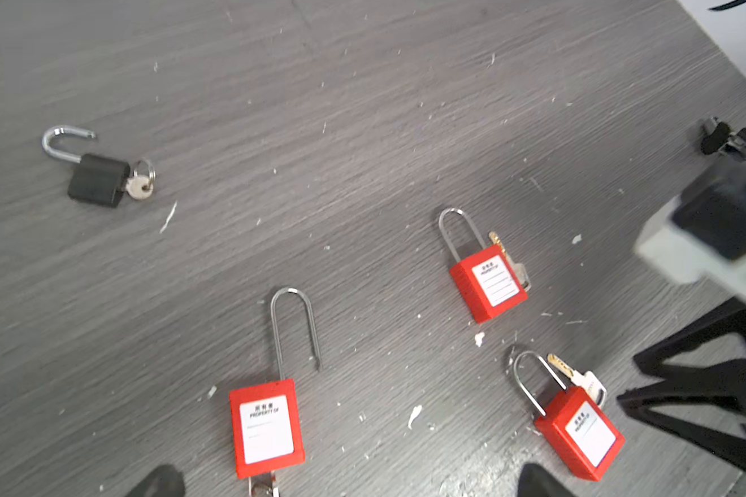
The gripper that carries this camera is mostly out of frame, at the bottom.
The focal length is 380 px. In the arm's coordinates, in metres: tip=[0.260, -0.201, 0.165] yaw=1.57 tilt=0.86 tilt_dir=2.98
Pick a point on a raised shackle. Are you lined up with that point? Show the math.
Raised shackle: at (276, 336)
Spot straight below the gripper: (295, 458)
Offset right in the picture ≈ -0.014 m
Offset up in the picture ≈ 0.071 m
Picture right, in the arm's axes = (cos(yaw), sin(yaw)) = (cos(1.57), sin(1.57)) = (0.001, 1.000)
Picture up, in the arm's axes = (-sin(yaw), cos(yaw)) = (-1.000, 0.001)
Move = offset right * picture right + offset up * picture up = -0.014 * (0.001, 1.000) + 0.071 * (-1.000, 0.001) = (-0.071, -0.014) m
New position = tip + move = (0.260, -0.201) + (-0.071, -0.014) = (0.189, -0.215) m
Distance to move = sqrt((-0.071)^2 + (-0.014)^2) = 0.072 m
Lined up (within 0.02 m)? 0.072 >= 0.02, so no
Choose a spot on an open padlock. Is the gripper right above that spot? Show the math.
Open padlock: at (265, 430)
Spot straight below the gripper: (295, 458)
Offset right in the picture ≈ -0.017 m
Offset up in the picture ≈ 0.015 m
Picture right, in the arm's axes = (cos(yaw), sin(yaw)) = (cos(1.57), sin(1.57)) = (0.001, 1.000)
Picture up, in the arm's axes = (-sin(yaw), cos(yaw)) = (-1.000, 0.001)
Move = offset right * picture right + offset up * picture up = -0.017 * (0.001, 1.000) + 0.015 * (-1.000, 0.001) = (-0.015, -0.017) m
New position = tip + move = (0.260, -0.201) + (-0.015, -0.017) = (0.245, -0.218) m
Distance to move = sqrt((-0.015)^2 + (-0.017)^2) = 0.023 m
Lined up (within 0.02 m)? 0.023 >= 0.02, so no
